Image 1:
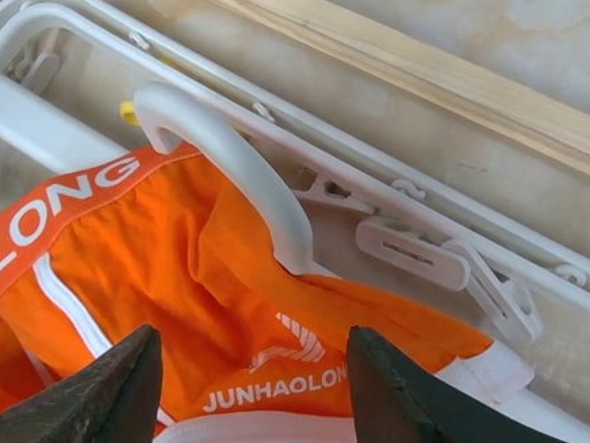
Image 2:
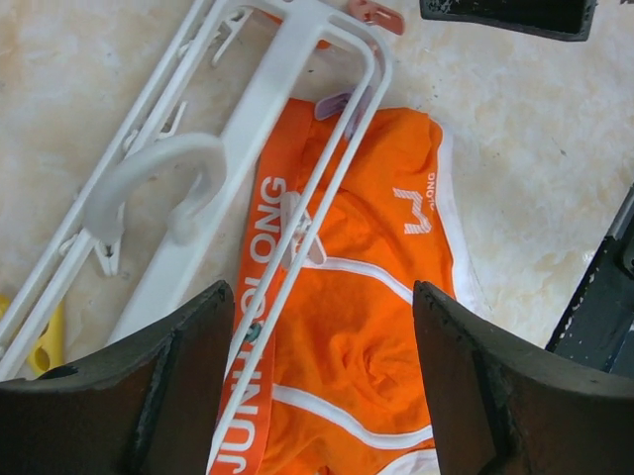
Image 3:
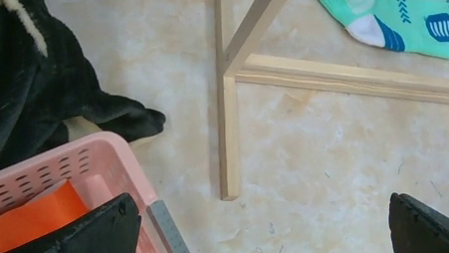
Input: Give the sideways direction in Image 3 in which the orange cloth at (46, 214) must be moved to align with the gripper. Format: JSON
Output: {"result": "right"}
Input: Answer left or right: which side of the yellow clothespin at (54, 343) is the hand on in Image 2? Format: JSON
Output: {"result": "right"}
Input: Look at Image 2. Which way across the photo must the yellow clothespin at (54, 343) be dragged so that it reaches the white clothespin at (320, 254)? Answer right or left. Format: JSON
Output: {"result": "right"}
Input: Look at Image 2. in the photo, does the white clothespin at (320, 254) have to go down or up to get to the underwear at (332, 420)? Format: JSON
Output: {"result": "down"}
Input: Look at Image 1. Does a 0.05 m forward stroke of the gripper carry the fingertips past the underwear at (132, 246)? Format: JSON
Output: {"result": false}
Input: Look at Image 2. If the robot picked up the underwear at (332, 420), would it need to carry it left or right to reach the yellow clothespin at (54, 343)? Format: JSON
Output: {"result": "left"}
